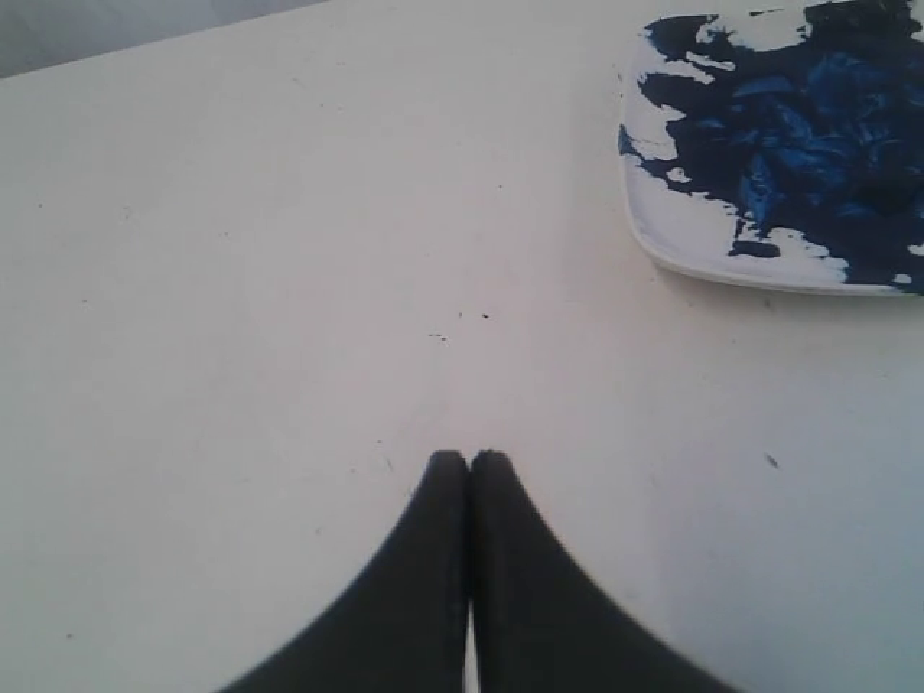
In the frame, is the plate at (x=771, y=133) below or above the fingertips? The plate at (x=771, y=133) appears above the fingertips in the frame.
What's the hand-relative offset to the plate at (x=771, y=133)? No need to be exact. Move the gripper 16 centimetres right, 3 centimetres up and 27 centimetres forward.
